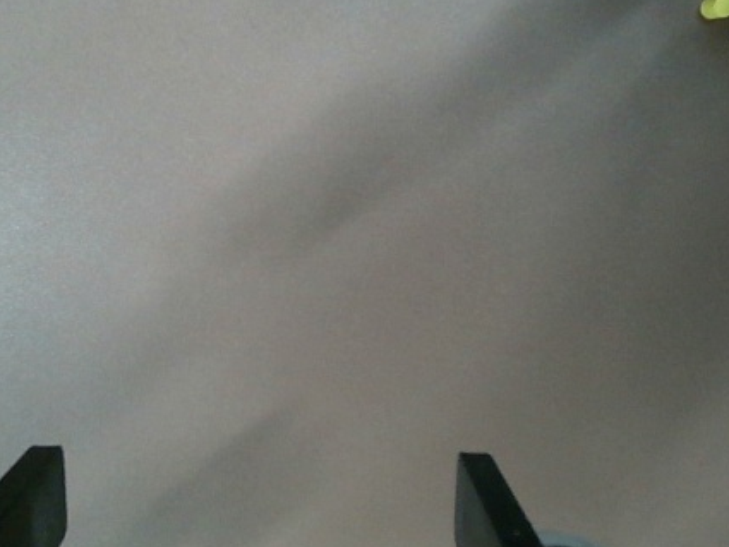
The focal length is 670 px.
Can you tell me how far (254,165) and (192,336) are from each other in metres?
0.072

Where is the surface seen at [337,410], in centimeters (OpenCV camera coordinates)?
(-1.2, 5.7, 27.9)

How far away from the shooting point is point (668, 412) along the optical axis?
1.020 ft

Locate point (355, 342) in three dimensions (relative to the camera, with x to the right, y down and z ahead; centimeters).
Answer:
(-0.4, 2.8, 27.4)

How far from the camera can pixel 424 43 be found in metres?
0.250

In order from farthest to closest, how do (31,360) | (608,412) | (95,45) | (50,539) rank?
1. (608,412)
2. (31,360)
3. (95,45)
4. (50,539)

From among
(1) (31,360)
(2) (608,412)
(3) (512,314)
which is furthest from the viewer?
(2) (608,412)

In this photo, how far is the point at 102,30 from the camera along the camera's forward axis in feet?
0.741

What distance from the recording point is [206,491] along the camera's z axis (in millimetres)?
277

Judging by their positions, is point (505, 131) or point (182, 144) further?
point (505, 131)

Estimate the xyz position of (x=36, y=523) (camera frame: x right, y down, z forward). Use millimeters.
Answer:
(-67, 51, 133)

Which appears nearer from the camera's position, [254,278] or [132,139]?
[132,139]

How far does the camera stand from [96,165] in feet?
0.777

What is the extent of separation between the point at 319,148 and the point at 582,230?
0.114 metres

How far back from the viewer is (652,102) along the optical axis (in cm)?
27.4

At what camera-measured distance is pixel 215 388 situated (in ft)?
0.875

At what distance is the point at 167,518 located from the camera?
0.276m

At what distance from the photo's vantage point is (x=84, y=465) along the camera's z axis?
26.4cm

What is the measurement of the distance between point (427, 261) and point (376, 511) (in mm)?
112

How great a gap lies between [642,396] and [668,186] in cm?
9.3

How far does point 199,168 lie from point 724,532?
29.3 centimetres

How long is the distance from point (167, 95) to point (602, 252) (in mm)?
187

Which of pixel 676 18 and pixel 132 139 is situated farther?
pixel 676 18
